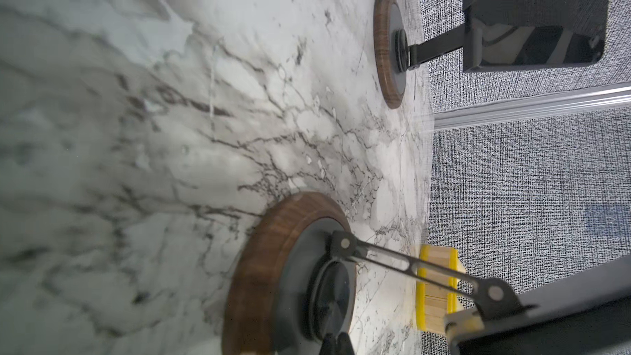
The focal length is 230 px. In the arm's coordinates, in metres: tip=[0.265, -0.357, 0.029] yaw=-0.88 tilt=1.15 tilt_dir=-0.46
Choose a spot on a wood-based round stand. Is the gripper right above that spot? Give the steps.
Wood-based round stand: pixel (272, 341)
Spot straight below the gripper: (323, 340)
Error right in the image ≈ -0.023 m
Error up in the image ≈ 0.011 m
Image right, in the arm's axes = (cos(yaw), sin(yaw)) = (cos(-0.88), sin(-0.88)) = (0.637, -0.771)
Image up, in the arm's axes = (-sin(yaw), cos(yaw)) = (0.771, 0.637)
Move = error right × image right + error up × image up = -0.023 × (0.637, -0.771) + 0.011 × (0.771, 0.637) = (-0.006, 0.025) m
Goal = tip + move = (0.265, -0.357) + (-0.006, 0.025) = (0.259, -0.332) m
Distance to move = √((-0.006)² + 0.025²) = 0.026 m
Lined up (within 0.02 m)? 0.026 ≥ 0.02, so no
